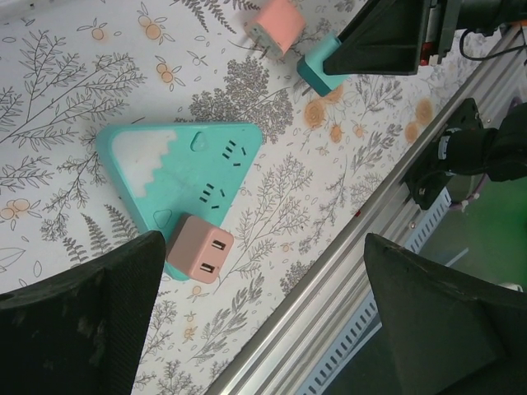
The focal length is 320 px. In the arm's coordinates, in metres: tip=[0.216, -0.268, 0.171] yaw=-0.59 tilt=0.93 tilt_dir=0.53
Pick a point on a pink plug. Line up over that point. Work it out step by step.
Pink plug: pixel (198, 247)
Spot straight below the gripper: (191, 215)
Error right in the image ≈ -0.001 m
Error up in the image ≈ -0.021 m
Image right, in the arm's axes = (cos(yaw), sin(yaw)) = (cos(-0.59), sin(-0.59)) = (0.831, -0.556)
Image up, in the arm's axes = (-sin(yaw), cos(yaw)) = (0.556, 0.831)
Move = error right * image right + error up * image up = -0.001 * (0.831, -0.556) + (-0.021) * (0.556, 0.831) = (-0.013, -0.017) m
New position = tip + move = (0.216, -0.268) + (-0.013, -0.017) = (0.203, -0.285) m
Distance to move = sqrt((-0.013)^2 + (-0.017)^2) = 0.021 m
Lined up to begin with (within 0.02 m)? 0.021 >= 0.02, so no
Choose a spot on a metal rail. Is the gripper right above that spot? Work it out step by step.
Metal rail: pixel (281, 355)
Spot straight below the gripper: (191, 215)
Error right in the image ≈ 0.125 m
Error up in the image ≈ -0.178 m
Image right, in the arm's axes = (cos(yaw), sin(yaw)) = (cos(-0.59), sin(-0.59)) = (0.831, -0.556)
Image up, in the arm's axes = (-sin(yaw), cos(yaw)) = (0.556, 0.831)
Move = error right * image right + error up * image up = 0.125 * (0.831, -0.556) + (-0.178) * (0.556, 0.831) = (0.005, -0.217) m
New position = tip + move = (0.216, -0.268) + (0.005, -0.217) = (0.221, -0.485) m
Distance to move = sqrt(0.005^2 + (-0.217)^2) = 0.217 m
Lined up (within 0.02 m)? 0.217 >= 0.02, so no
